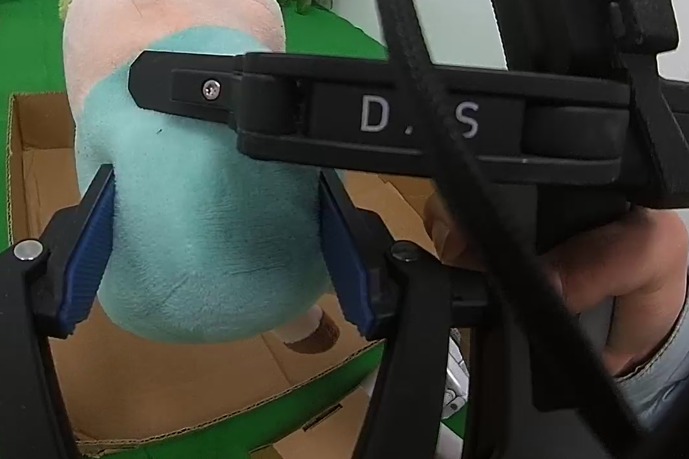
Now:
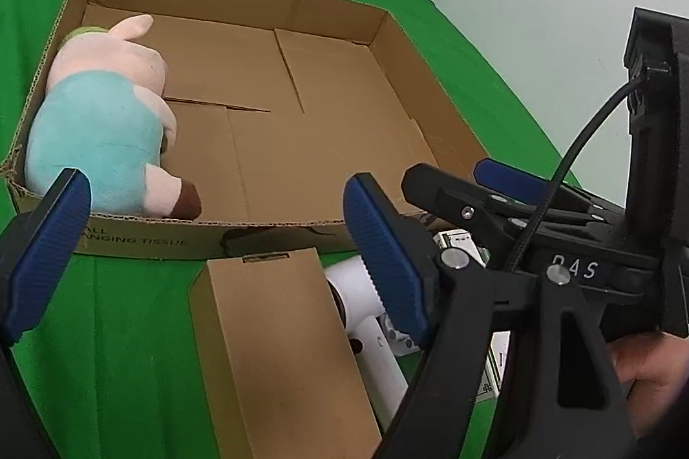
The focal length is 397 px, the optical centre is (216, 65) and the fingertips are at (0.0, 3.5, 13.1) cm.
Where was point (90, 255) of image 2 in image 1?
[141, 448]
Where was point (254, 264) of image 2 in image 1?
[313, 428]
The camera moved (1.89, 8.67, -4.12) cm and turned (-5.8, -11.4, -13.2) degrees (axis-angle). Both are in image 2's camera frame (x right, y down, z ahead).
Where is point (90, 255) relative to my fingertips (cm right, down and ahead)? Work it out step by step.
Match in image 1: (141, 448)
Lens distortion: too large to triangulate
Depth by eye ≈ 24.3 cm
Right of the camera ≈ -8.8 cm
Down from the camera ≈ 13.2 cm
From the fingertips = (right, down, depth) - fingertips = (-8.8, 13.2, 24.3) - (0.0, 3.5, 13.1) = (-8.8, 9.7, 11.2) cm
Is that point where the fingertips would close? no
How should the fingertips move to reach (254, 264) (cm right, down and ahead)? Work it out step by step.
Match in image 1: (313, 428)
Lens distortion: too large to triangulate
Depth by eye ≈ 23.0 cm
Right of the camera ≈ 2.4 cm
Down from the camera ≈ 12.7 cm
From the fingertips = (right, down, depth) - fingertips = (2.4, 12.7, 23.0) - (0.0, 3.5, 13.1) = (2.4, 9.2, 9.9) cm
Is that point where the fingertips would close? no
